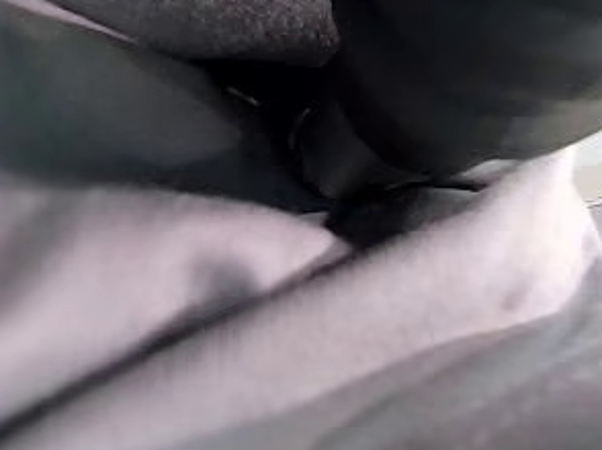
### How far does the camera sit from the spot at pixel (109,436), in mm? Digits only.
101

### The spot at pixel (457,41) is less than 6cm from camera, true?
Nope.

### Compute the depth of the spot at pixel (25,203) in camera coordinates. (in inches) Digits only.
4.2

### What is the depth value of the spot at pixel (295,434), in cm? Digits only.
10.6

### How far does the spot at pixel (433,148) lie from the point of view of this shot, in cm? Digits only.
9.6

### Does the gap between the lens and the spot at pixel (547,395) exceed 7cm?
Yep.

